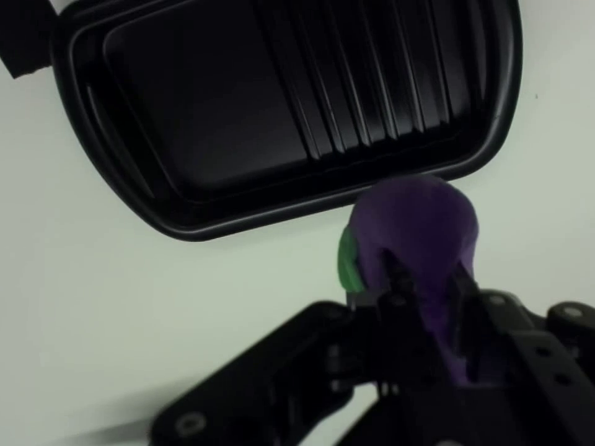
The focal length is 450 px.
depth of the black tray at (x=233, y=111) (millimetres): 295
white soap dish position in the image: white soap dish not visible
